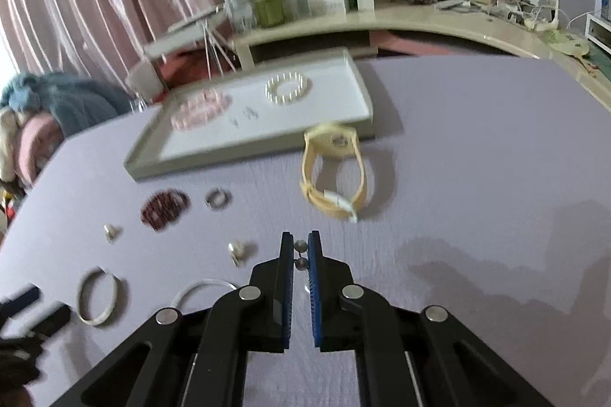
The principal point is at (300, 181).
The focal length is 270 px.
<question>Where is the beige watch located with respect to the camera? Answer as x, y, z in millimetres, with axes x right, y up, z backward.</question>
<answer>(22, 28, -231)</answer>
